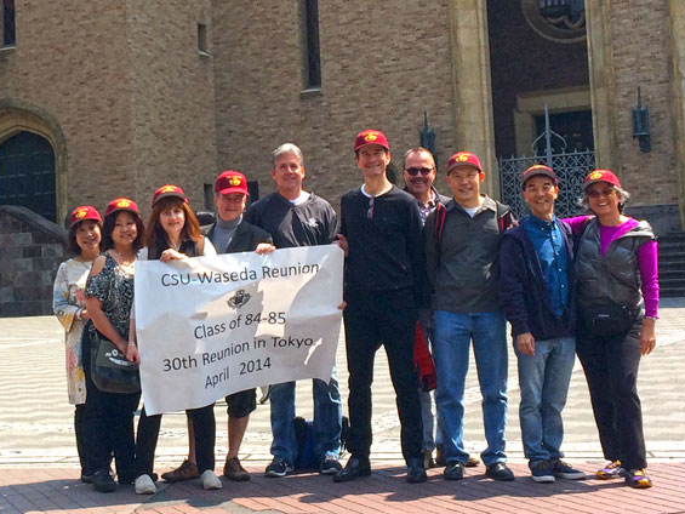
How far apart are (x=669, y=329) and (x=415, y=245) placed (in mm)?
8798

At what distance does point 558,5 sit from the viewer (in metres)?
25.0

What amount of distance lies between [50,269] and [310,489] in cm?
1818

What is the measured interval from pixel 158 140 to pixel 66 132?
2.35m

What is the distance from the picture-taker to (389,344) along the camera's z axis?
247 inches

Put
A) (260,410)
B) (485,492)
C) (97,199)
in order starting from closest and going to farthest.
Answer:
(485,492)
(260,410)
(97,199)

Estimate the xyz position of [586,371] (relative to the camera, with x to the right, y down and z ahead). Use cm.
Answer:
(149, 70, 613)

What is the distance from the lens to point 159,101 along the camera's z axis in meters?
25.0

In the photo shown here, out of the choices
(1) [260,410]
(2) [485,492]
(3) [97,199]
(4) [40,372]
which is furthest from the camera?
(3) [97,199]

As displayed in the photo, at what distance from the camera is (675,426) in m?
7.41

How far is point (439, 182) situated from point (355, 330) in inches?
726

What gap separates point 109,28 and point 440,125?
27.2ft

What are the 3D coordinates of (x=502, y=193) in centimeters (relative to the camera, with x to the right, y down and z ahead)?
(385, -153, 2416)

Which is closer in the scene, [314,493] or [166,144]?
[314,493]

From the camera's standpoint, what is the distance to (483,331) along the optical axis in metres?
6.17

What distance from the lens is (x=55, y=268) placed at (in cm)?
2297

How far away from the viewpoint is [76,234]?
6.70 meters

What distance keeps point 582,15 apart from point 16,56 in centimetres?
1462

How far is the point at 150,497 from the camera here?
599 cm

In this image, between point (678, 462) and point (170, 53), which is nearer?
point (678, 462)

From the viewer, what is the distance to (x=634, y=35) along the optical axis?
73.0 ft

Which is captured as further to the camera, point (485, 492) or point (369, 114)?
point (369, 114)

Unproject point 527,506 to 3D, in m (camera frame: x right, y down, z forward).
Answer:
(1.00, 1.34, 5.40)
